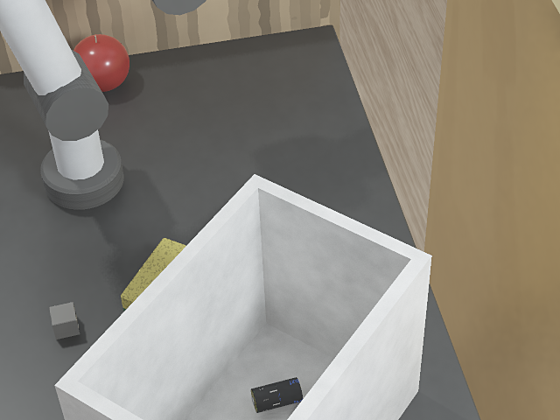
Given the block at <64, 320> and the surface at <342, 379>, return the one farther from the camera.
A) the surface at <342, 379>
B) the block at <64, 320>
B
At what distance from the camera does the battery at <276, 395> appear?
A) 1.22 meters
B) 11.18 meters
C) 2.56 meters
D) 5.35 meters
A
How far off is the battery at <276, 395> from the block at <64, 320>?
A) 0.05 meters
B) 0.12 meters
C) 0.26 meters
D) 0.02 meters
C
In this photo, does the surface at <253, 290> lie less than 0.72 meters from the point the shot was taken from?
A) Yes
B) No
B
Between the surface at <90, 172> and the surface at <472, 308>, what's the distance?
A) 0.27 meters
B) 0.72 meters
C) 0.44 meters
B
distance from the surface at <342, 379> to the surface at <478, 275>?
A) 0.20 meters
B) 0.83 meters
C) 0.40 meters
B
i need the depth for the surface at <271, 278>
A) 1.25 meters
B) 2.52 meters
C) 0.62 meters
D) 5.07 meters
A
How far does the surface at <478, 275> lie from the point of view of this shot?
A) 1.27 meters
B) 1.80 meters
B
